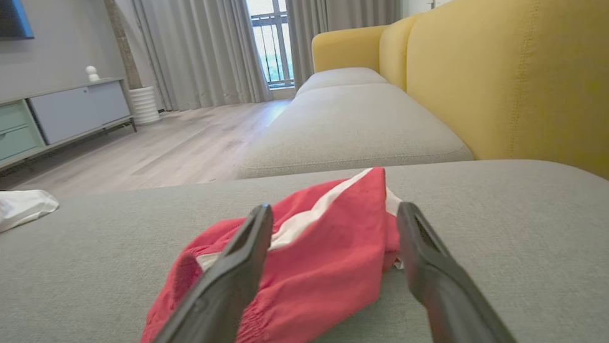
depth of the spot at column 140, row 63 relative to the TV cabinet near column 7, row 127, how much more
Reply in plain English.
The distance from the camera to the spot at column 140, row 63 exceeds that to the TV cabinet near column 7, row 127 by 1.75 metres.
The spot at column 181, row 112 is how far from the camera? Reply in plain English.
Relative to the camera, the spot at column 181, row 112 sits at a depth of 3.90 metres.
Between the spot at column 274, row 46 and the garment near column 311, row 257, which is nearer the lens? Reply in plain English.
The nearer to the camera, of the garment near column 311, row 257 and the spot at column 274, row 46, is the garment near column 311, row 257.
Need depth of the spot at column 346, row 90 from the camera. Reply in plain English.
The range from the camera to the spot at column 346, row 90 is 1.41 metres.
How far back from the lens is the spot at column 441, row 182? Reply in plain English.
The distance from the camera to the spot at column 441, row 182 is 0.41 metres.
